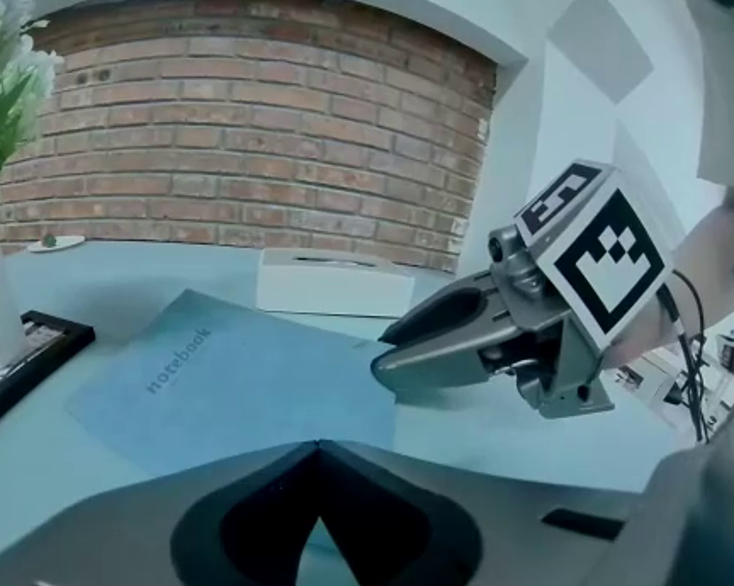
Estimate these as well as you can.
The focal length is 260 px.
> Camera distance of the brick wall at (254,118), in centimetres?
About 49.9 centimetres.
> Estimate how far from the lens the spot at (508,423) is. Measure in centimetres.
Roughly 19.8 centimetres from the viewpoint.
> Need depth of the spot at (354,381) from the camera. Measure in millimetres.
Around 176 millimetres.
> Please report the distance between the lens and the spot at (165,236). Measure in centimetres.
About 51.1 centimetres from the camera.
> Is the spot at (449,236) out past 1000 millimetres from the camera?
No
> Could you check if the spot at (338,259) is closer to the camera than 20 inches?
Yes
